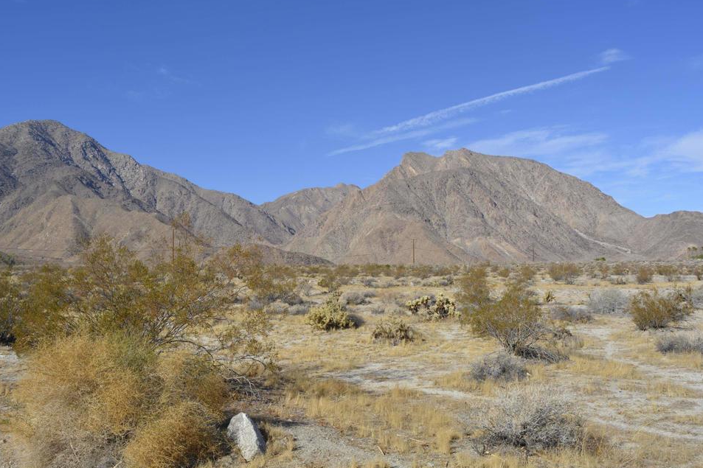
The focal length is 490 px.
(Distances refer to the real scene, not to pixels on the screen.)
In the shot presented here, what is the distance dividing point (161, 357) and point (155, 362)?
107 cm

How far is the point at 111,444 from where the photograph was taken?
649 centimetres

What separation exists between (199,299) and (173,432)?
3.45 metres

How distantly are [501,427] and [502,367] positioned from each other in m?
4.44

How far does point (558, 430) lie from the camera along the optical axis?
718 centimetres

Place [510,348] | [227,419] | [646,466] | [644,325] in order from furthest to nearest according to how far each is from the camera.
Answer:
[644,325]
[510,348]
[227,419]
[646,466]

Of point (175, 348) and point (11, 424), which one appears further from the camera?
point (175, 348)

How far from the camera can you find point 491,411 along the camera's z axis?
769cm

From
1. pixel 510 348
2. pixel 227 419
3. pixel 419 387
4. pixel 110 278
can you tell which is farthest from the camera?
pixel 510 348

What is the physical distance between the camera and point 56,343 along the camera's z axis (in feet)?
24.7

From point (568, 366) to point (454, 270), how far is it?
43744 millimetres

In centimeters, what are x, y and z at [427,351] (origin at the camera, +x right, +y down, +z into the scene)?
(238, 370, 1541)

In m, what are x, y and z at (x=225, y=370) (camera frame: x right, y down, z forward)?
(-2.59, 2.81, 10.12)

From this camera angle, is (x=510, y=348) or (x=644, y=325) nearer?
(x=510, y=348)

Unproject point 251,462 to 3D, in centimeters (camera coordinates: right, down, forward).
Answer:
(-132, 302, 652)

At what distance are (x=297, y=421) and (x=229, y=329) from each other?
94.4 inches

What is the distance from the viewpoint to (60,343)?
7.19m

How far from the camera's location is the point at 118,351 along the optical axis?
704 centimetres

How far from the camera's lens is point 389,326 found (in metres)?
17.2

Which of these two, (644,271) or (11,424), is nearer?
(11,424)

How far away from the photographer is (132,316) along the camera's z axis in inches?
357

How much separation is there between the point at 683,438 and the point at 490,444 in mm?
3142

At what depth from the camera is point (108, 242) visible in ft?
32.0
